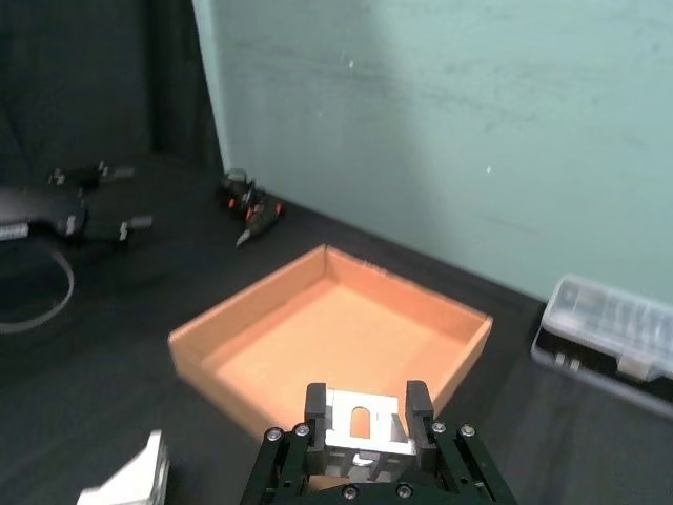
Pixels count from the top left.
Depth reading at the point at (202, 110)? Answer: 105.6cm
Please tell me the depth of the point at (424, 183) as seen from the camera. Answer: 81.2cm
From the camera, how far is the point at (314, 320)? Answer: 42.3cm
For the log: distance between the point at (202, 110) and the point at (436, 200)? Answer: 64.8cm
